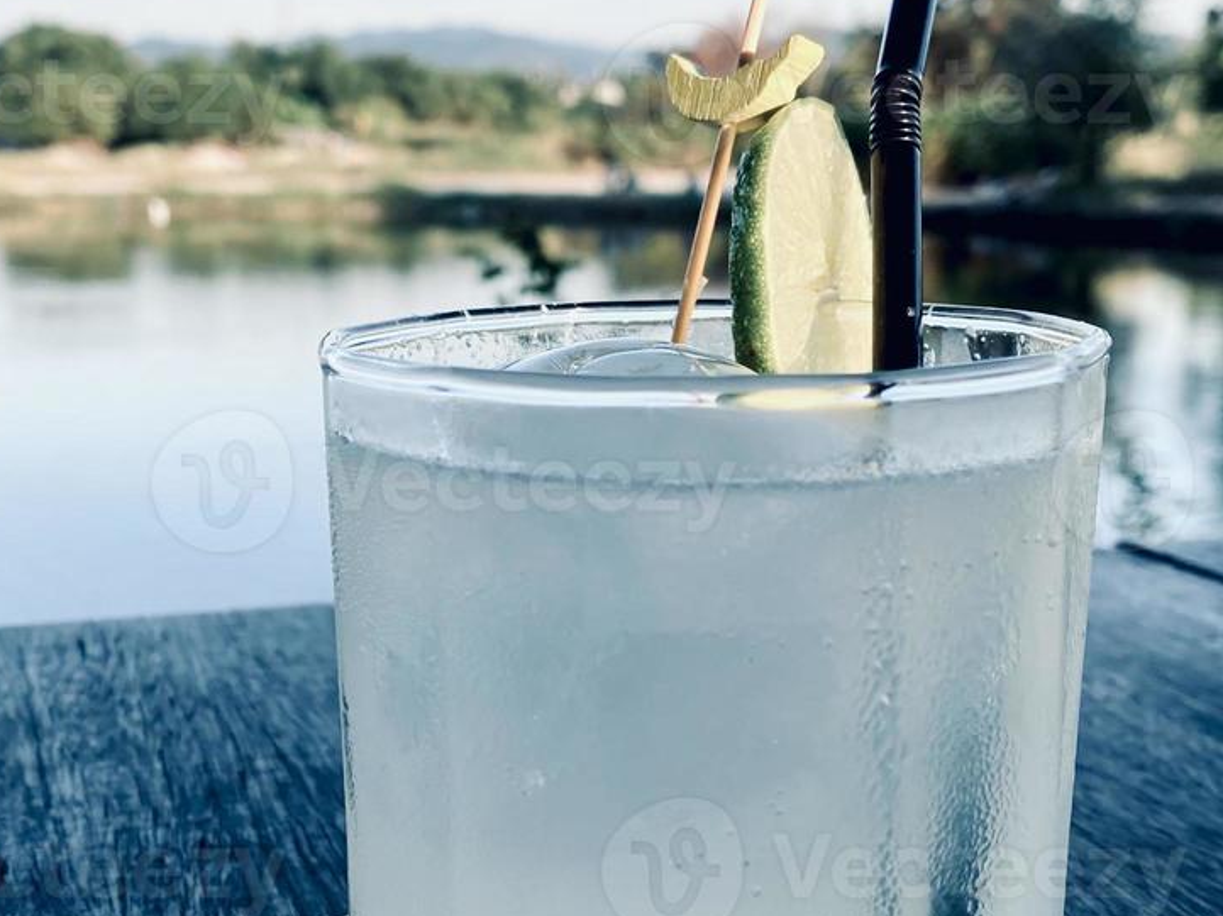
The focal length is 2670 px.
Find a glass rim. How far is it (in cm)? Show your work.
Location: (691, 388)
Edge pixels: (320, 359), (1100, 359)
Size in pixels = 1100 - 320 = 780 px
True size ≈ 7.7 cm
Distance from the camera = focal length * true size / size in pixels = 2670 * 7.7 / 780 = 26.4 cm
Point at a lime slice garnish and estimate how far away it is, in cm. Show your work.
Location: (802, 249)
Edge pixels: (798, 102), (803, 373)
Size in pixels = sqrt((803 - 798)^2 + (373 - 102)^2) = 271 px
True size ≈ 3.0 cm
Distance from the camera = focal length * true size / size in pixels = 2670 * 3.0 / 271 = 29.6 cm
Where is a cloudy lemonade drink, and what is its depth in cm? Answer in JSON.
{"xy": [722, 693], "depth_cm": 26.7}
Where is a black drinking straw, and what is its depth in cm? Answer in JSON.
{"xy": [907, 110], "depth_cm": 27.5}
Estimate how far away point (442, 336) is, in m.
0.304
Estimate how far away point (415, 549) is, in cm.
27.9
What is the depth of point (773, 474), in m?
0.264
